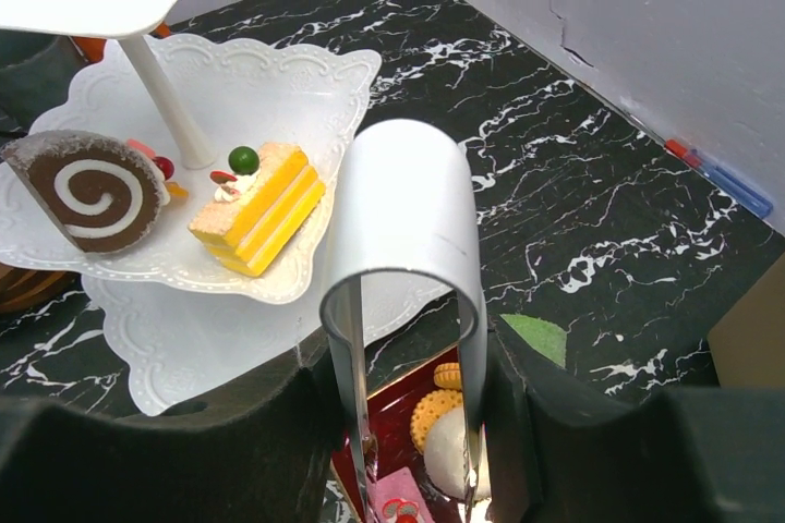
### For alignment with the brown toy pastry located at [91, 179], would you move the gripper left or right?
Left.

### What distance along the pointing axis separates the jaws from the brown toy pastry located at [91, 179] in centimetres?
9.2 cm.

